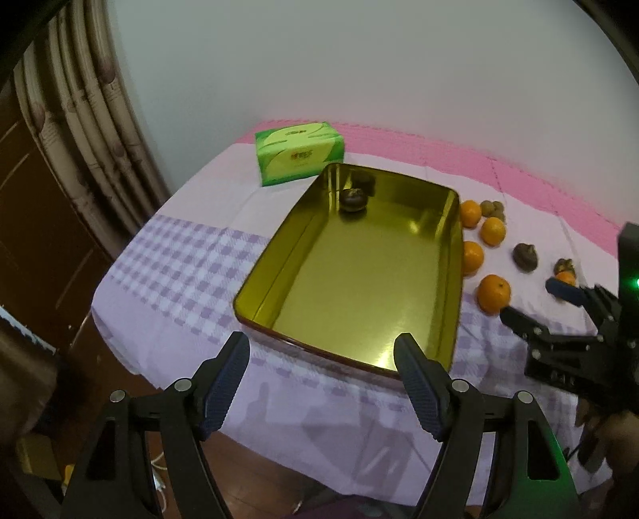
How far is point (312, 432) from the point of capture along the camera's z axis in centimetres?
17.0

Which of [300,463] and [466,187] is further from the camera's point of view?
[466,187]

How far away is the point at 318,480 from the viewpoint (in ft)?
0.475

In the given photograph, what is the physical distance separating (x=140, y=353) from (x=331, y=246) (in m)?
0.258

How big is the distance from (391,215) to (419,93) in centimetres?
33.1

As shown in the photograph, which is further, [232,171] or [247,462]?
[247,462]

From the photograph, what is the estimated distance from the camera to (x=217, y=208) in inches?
13.42

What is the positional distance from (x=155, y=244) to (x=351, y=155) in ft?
1.193

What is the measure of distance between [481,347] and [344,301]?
0.484ft

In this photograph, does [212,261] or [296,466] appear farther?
[212,261]

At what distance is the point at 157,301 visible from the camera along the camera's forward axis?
25.1 cm

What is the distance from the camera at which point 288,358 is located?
0.209 m

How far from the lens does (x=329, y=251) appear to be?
277mm

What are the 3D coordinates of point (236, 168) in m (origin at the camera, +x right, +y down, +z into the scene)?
(-0.157, -0.190, 0.413)

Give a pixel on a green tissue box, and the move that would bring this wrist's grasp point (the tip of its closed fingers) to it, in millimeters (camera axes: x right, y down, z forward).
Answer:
(300, 154), offset (-30, -205, 203)

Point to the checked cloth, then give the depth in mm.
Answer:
[180,255], 291 mm

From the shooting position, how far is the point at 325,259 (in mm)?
271

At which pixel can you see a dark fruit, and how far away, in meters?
(525, 256), 0.235 meters

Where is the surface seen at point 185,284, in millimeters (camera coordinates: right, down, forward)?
(-162, 17, 263)

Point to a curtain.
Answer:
(92,119)

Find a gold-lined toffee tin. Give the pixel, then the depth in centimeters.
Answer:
[453,279], 20.4 centimeters

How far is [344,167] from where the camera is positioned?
30.5 centimetres
